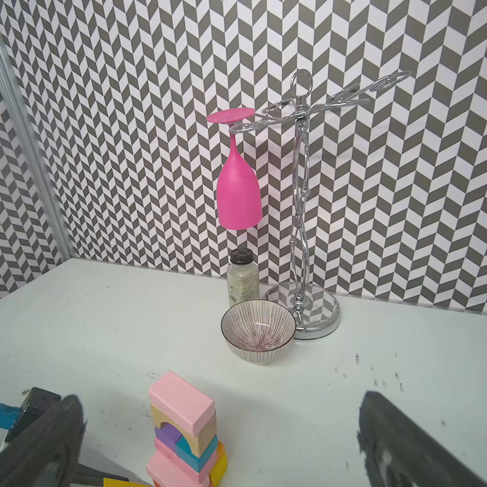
Which has more distance from the camera: the pink slab at (164, 472) or the ribbed bowl? the ribbed bowl
Looking at this photo, what's the depth of the pink block at (185, 404)? Roughly is fine. around 245 millimeters
From the image, estimate how long the pink block at (185, 404) really is. Roughly is fine. around 62 millimeters
